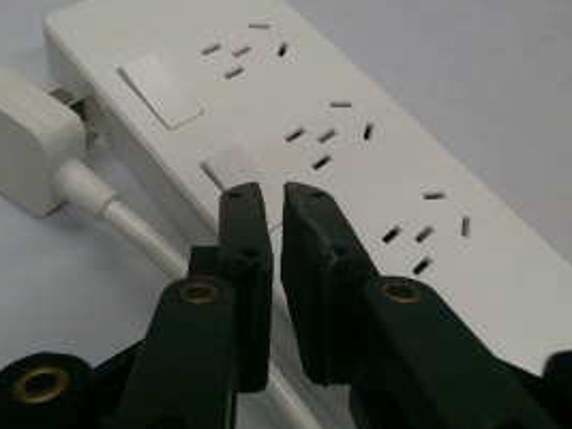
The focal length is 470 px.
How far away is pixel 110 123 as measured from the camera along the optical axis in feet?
0.484

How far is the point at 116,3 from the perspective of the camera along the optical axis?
159 millimetres

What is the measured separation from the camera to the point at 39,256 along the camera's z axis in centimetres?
13.6

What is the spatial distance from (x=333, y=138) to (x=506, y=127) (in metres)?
0.104

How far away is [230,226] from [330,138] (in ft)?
0.248

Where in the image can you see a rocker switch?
(234,164)

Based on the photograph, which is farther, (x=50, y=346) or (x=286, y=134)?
(x=286, y=134)

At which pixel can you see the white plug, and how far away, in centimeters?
(13, 140), 12.0 centimeters

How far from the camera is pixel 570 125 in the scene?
229 mm

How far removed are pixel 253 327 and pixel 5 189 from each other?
102 millimetres

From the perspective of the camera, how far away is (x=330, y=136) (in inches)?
6.20

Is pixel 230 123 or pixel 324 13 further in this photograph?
pixel 324 13

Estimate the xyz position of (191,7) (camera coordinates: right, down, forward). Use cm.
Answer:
(-3.5, -7.5, 16.7)

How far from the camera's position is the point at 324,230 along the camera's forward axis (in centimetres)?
8.7

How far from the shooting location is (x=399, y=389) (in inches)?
2.50

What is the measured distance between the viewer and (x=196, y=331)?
0.064 metres

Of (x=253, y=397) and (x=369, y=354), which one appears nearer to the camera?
(x=369, y=354)

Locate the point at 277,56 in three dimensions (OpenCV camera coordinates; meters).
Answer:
(-0.003, -0.056, 0.166)
